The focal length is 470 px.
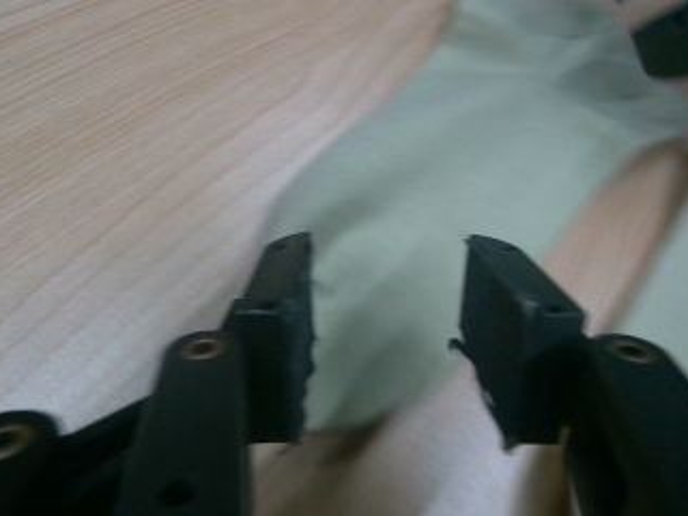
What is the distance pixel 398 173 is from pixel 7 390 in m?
0.12

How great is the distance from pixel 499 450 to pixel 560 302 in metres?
0.06

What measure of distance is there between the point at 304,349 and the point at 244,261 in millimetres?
51

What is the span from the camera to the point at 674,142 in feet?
0.56

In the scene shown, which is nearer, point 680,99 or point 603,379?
point 603,379

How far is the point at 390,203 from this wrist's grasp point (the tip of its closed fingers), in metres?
0.04

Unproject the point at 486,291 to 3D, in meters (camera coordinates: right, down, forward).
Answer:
(0.027, 0.006, 0.088)

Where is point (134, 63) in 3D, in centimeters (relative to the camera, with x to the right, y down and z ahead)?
(-7.0, -6.5, 15.4)

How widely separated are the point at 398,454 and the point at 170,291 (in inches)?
2.83

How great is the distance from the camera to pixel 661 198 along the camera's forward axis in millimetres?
160

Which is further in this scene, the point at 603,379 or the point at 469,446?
the point at 469,446

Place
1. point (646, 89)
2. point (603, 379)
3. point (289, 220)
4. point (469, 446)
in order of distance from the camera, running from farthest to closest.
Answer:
point (646, 89), point (289, 220), point (469, 446), point (603, 379)

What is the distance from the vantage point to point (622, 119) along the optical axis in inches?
6.83

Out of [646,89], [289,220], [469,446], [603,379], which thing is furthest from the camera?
[646,89]

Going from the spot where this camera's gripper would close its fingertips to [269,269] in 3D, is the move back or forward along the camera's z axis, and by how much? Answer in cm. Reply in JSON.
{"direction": "back", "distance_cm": 2.7}

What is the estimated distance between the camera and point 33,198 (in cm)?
13.0

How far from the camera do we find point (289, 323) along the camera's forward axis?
75mm

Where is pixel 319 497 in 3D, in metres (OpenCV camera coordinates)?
(-0.006, 0.056, 0.108)

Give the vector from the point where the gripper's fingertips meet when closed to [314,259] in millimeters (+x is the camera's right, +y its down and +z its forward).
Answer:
(-18, -7, 20)

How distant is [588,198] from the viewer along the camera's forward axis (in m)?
0.16

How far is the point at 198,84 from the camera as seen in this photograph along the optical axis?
0.505 feet

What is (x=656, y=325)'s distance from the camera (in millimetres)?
138

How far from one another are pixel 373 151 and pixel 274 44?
56 millimetres

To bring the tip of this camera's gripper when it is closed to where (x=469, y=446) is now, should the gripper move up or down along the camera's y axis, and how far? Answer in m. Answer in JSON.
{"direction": "down", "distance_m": 0.040}

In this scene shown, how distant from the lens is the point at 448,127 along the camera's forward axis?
16.0 centimetres

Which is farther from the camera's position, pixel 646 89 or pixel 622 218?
pixel 646 89

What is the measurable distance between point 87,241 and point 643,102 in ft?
0.66
